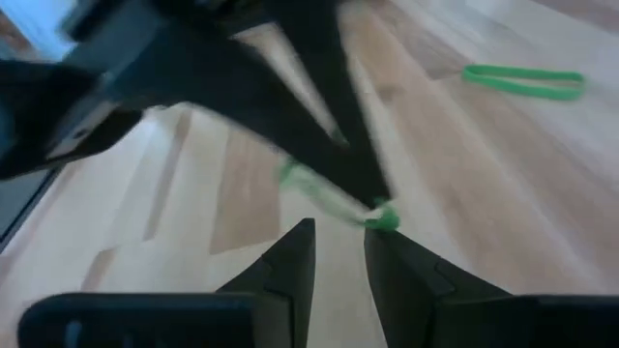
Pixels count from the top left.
Is it the case that the spot at pixel (229, 237) is closer to the camera than the spot at pixel (362, 188)? Yes or no?

no

Estimate the distance from the camera to the spot at pixel (139, 194). (Unit: millimeters) Leave out the unit.

251

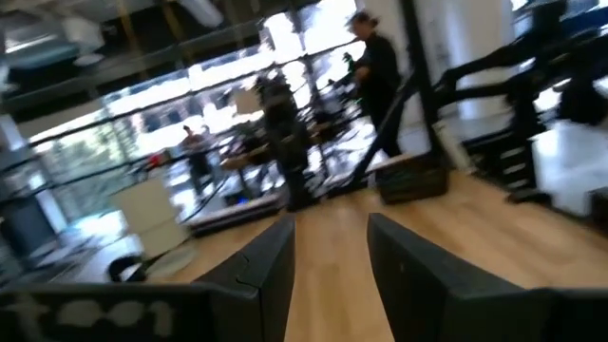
Is it the case that the spot at pixel (303, 327) is closer to the camera than the spot at pixel (146, 120)? Yes or no?

yes

Estimate the distance from the camera to the spot at pixel (473, 24). (Unit: millimeters) Leave out the unit.

3255

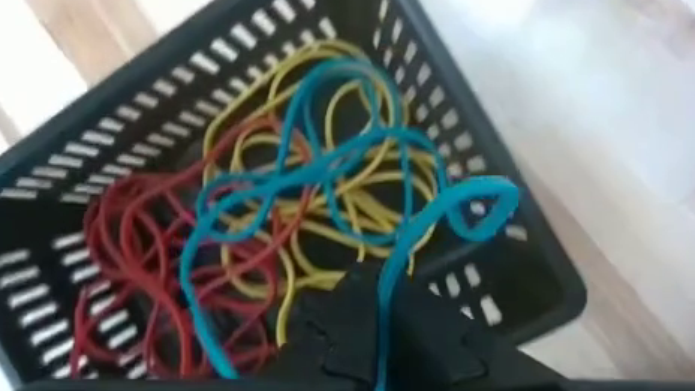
Estimate the distance from the camera to the spot at pixel (370, 114). (Unit: millimeters) Leave out the unit.

164

